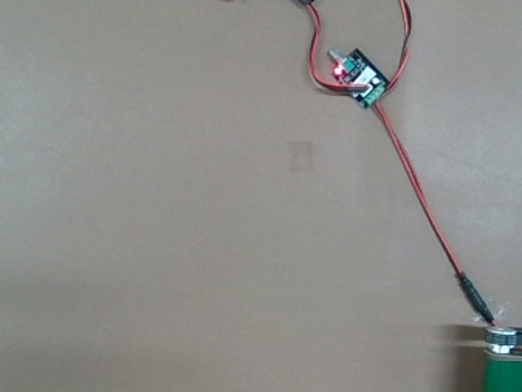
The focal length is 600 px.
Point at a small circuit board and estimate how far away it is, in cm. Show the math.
Position in the image: (353, 70)
Edges: (334, 50), (379, 97)
Size in pixels = √((379 - 334)² + (97 - 50)²) = 65 px
Actual size ≈ 6.4 cm
Depth = focal length × actual size / size in pixels = 600 × 6.4 / 65 = 59.1 cm
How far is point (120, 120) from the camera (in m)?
0.587
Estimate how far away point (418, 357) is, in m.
0.622
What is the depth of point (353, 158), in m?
0.599
